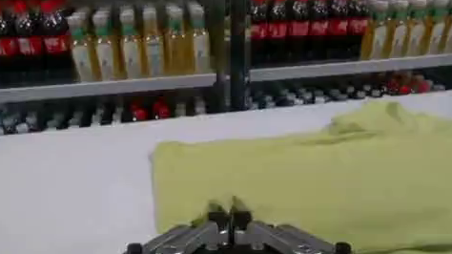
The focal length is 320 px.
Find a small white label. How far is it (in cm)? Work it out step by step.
Pixel: (104, 48)
Edges: (104, 44), (106, 79)
Span in pixels = √((106 − 104)² + (79 − 44)²) = 35 px
Actual span ≈ 10.6 cm
Depth = focal length × actual span ÷ span in pixels = 320 × 10.6 ÷ 35 = 96.9 cm
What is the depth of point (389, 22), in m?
1.08
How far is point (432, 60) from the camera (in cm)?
112.8
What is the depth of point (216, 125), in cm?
49.8
